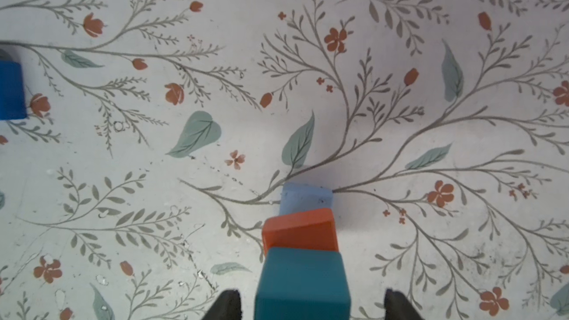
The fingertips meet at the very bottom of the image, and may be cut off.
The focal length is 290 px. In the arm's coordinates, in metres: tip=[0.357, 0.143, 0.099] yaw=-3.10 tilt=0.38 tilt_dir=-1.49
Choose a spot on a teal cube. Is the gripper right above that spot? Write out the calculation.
Teal cube: at (300, 318)
Going straight down, the gripper lands at: (309, 308)
Gap right in the image ≈ -0.002 m
Gap up in the image ≈ 0.002 m
Image right, in the arm's axes = (cos(yaw), sin(yaw)) = (cos(-3.10), sin(-3.10)) = (-0.999, -0.042)
Image up, in the arm's axes = (-sin(yaw), cos(yaw)) = (0.042, -0.999)
Move = gap right × image right + gap up × image up = -0.002 × (-0.999, -0.042) + 0.002 × (0.042, -0.999) = (0.002, -0.002) m
Goal = tip + move = (0.357, 0.143) + (0.002, -0.002) = (0.359, 0.141) m
Distance to move = √(0.002² + (-0.002)²) = 0.003 m
Lined up (within 0.02 m)? 0.003 < 0.02, so yes
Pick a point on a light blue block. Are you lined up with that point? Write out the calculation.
Light blue block: at (307, 196)
Going straight down, the gripper lands at: (309, 308)
Gap right in the image ≈ -0.001 m
Gap up in the image ≈ 0.016 m
Image right, in the arm's axes = (cos(yaw), sin(yaw)) = (cos(-3.10), sin(-3.10)) = (-0.999, -0.042)
Image up, in the arm's axes = (-sin(yaw), cos(yaw)) = (0.042, -0.999)
Move = gap right × image right + gap up × image up = -0.001 × (-0.999, -0.042) + 0.016 × (0.042, -0.999) = (0.002, -0.016) m
Goal = tip + move = (0.357, 0.143) + (0.002, -0.016) = (0.359, 0.127) m
Distance to move = √(0.002² + (-0.016)²) = 0.016 m
Lined up (within 0.02 m)? 0.016 < 0.02, so yes
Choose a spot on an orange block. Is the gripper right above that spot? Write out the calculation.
Orange block: at (300, 231)
Going straight down, the gripper lands at: (309, 308)
Gap right in the image ≈ -0.003 m
Gap up in the image ≈ 0.015 m
Image right, in the arm's axes = (cos(yaw), sin(yaw)) = (cos(-3.10), sin(-3.10)) = (-0.999, -0.042)
Image up, in the arm's axes = (-sin(yaw), cos(yaw)) = (0.042, -0.999)
Move = gap right × image right + gap up × image up = -0.003 × (-0.999, -0.042) + 0.015 × (0.042, -0.999) = (0.004, -0.015) m
Goal = tip + move = (0.357, 0.143) + (0.004, -0.015) = (0.361, 0.128) m
Distance to move = √(0.004² + (-0.015)²) = 0.016 m
Lined up (within 0.02 m)? 0.016 < 0.02, so yes
